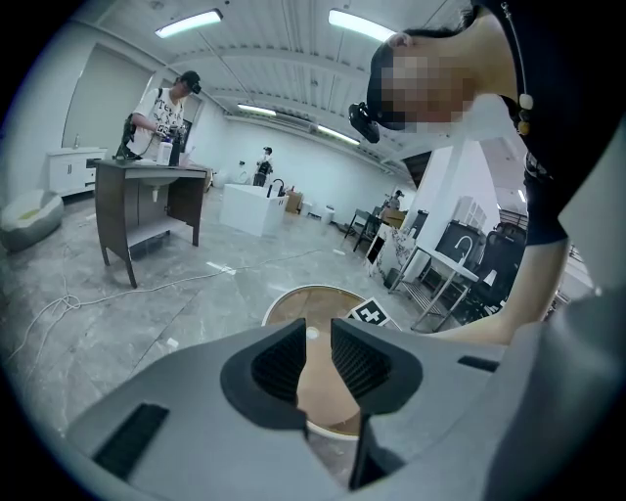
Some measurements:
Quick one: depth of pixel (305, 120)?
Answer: From the lens, pixel (305, 120) is about 3.24 meters away.
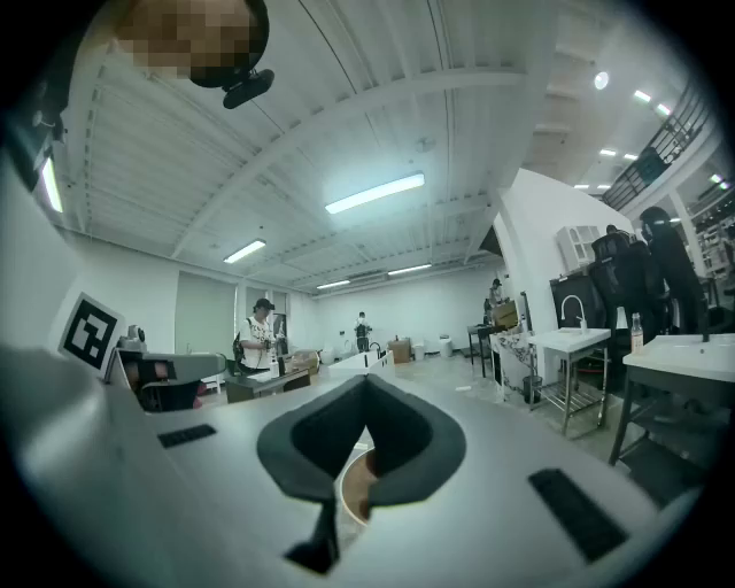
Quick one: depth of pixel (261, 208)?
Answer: From the lens, pixel (261, 208) is about 2.03 meters away.
